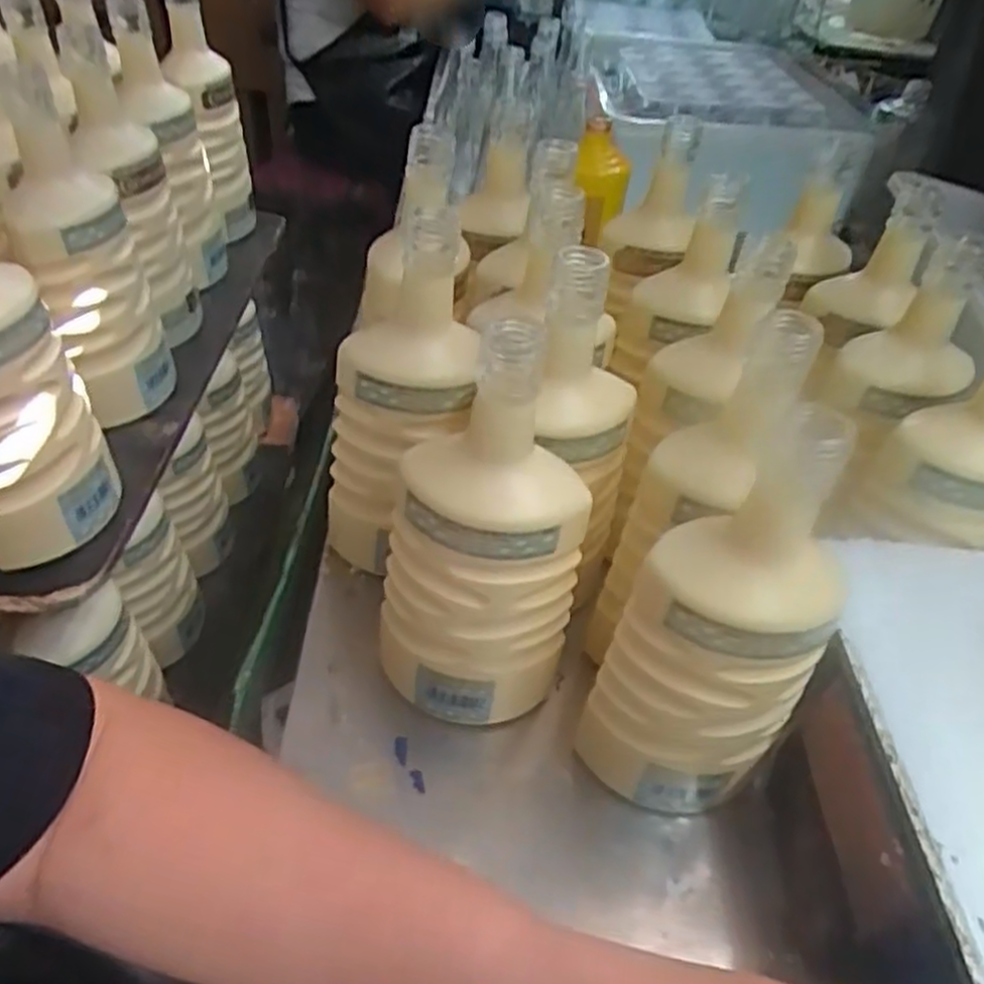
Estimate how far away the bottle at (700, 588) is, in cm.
38.8
